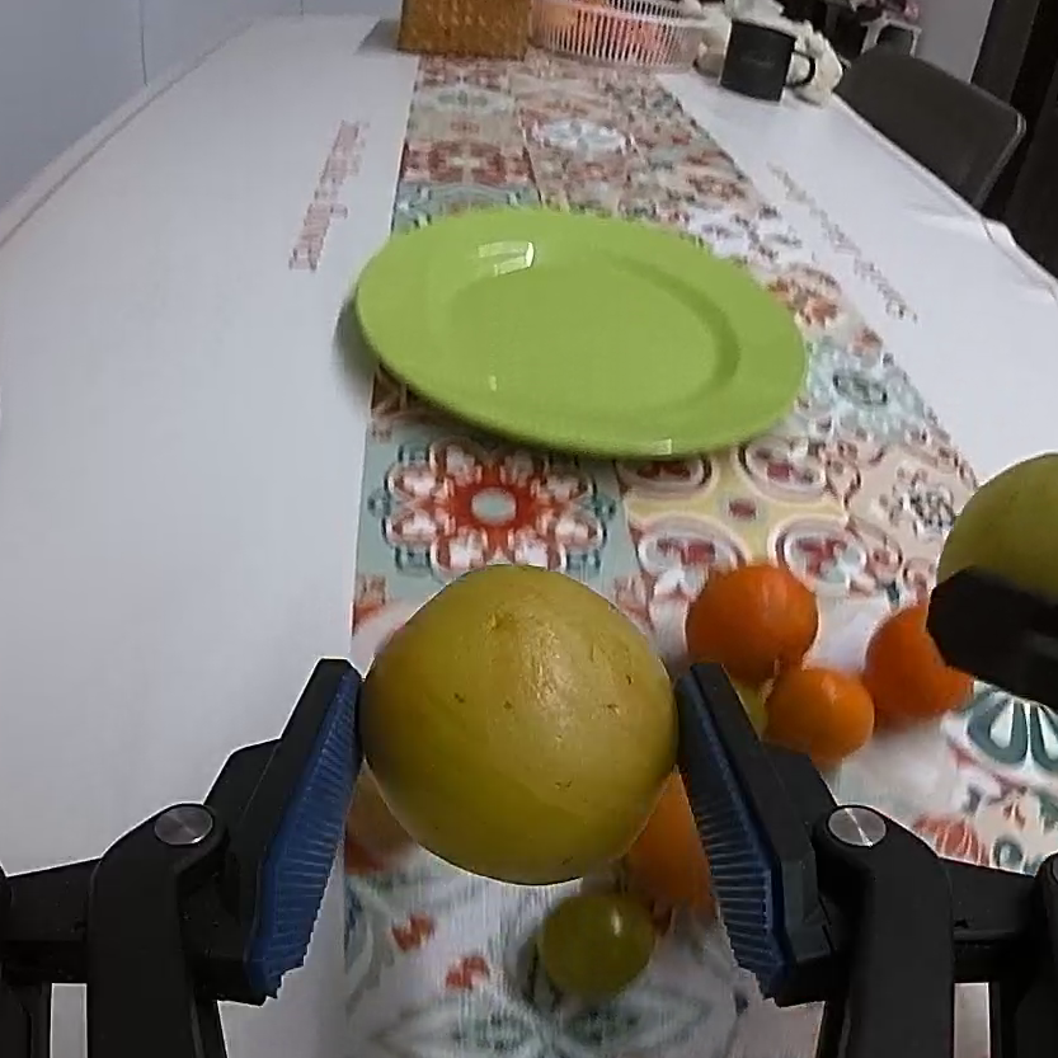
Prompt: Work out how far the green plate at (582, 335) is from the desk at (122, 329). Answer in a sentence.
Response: The 3D distance between the green plate and the desk comes to 9.1 inches.

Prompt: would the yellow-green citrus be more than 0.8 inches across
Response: yes

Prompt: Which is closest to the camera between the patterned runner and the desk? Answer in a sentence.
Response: Measured from the camera, the closer of the patterned runner and the desk is the patterned runner.

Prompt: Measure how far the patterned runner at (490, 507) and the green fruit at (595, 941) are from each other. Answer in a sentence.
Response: The vector from the patterned runner to the green fruit has a length of 6.5 inches.

